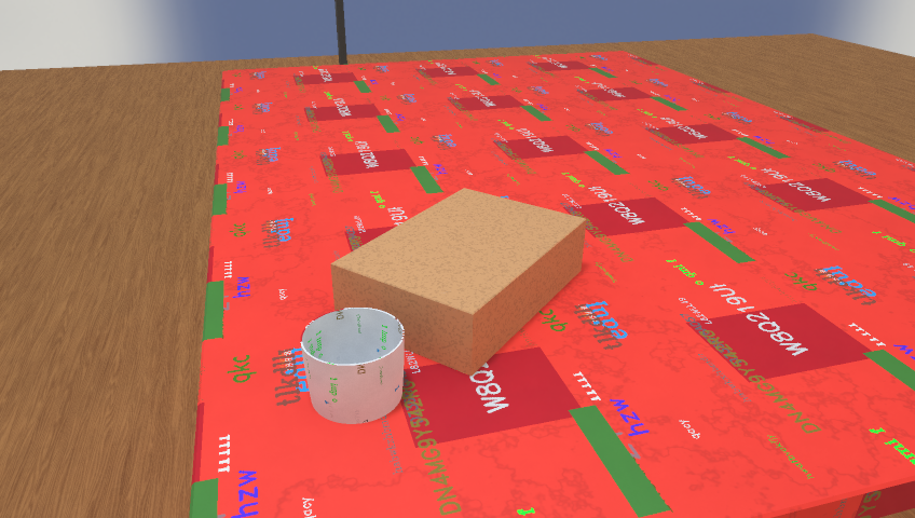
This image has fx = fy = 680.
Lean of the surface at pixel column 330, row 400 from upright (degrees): 4
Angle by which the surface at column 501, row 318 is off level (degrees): 90
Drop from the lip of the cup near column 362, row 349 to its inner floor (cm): 4.5
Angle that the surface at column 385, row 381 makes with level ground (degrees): 87
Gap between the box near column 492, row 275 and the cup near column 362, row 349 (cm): 2.5
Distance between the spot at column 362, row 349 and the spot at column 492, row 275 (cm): 10.9
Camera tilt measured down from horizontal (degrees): 28
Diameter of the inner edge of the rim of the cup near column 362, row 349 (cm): 6.5
